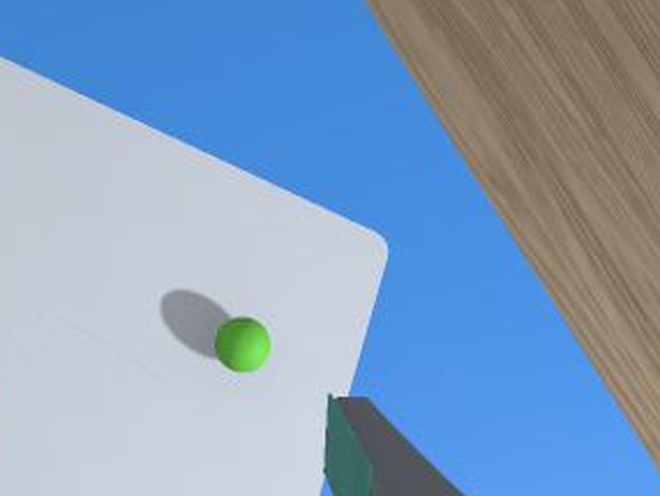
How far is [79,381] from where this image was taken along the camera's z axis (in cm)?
35.9

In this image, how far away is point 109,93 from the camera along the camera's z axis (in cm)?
39.6

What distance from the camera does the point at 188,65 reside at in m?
0.42

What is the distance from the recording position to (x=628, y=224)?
5.230ft

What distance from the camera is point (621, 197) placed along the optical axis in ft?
5.25

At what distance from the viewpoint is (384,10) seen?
144.8cm
